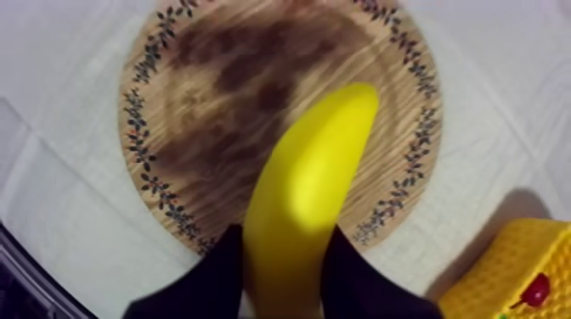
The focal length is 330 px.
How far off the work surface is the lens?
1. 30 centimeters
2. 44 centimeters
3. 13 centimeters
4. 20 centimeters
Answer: 1
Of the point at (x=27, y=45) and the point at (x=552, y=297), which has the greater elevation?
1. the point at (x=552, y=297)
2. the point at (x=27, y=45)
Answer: 1
